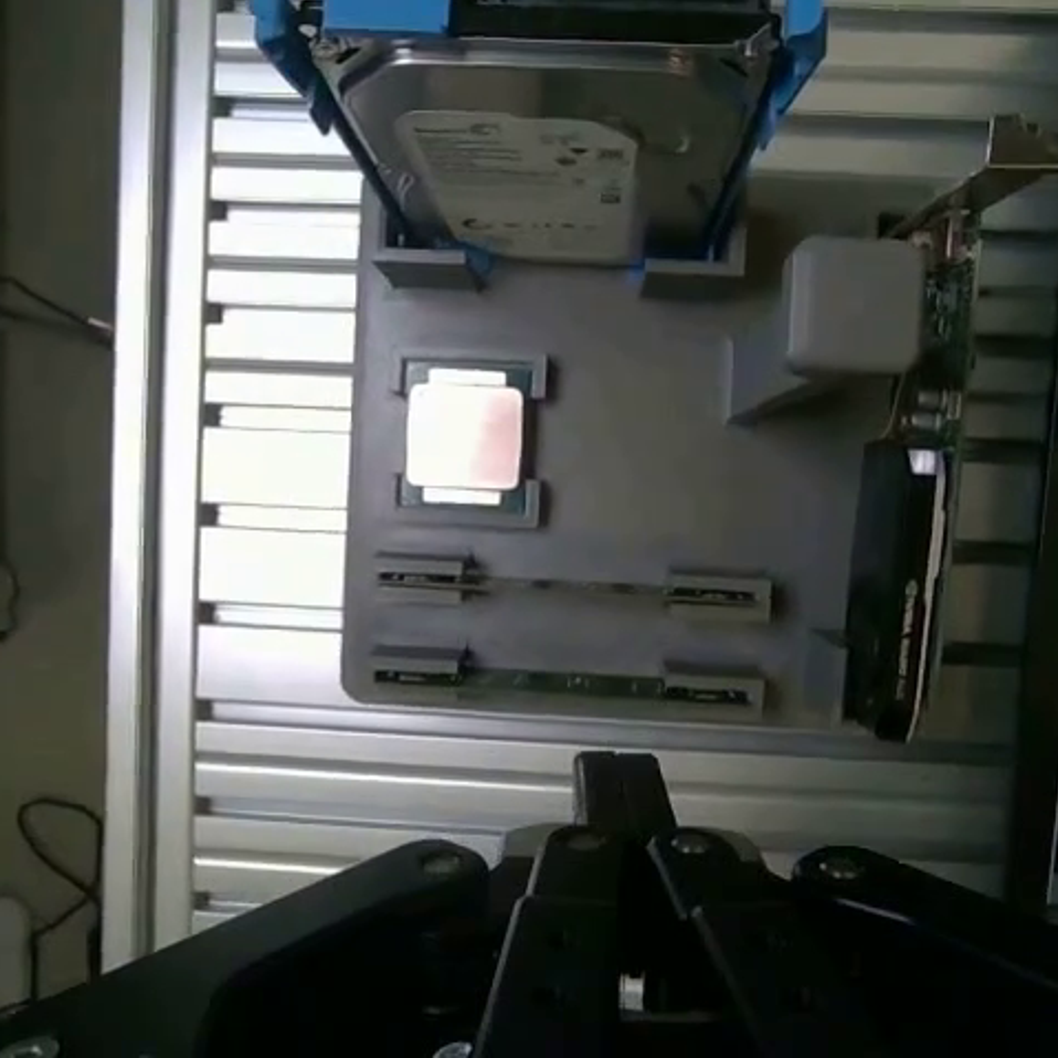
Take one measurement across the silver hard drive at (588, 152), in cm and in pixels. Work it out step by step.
Real span ≈ 9.5 cm
Edge pixels: (370, 146), (734, 157)
Span in the image = √((734 − 370)² + (157 − 146)²) = 364 px
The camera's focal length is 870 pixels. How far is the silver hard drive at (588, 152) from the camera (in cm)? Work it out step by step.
Depth = focal length × real span / span in the image = 870 × 9.5 / 364 = 22.7 cm
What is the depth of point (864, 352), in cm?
18.9
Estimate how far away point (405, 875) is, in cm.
10.0
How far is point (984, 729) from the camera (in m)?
0.337
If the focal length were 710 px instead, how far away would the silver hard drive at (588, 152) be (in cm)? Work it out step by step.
Depth = focal length × real span / span in the image = 710 × 9.5 / 364 = 18.5 cm
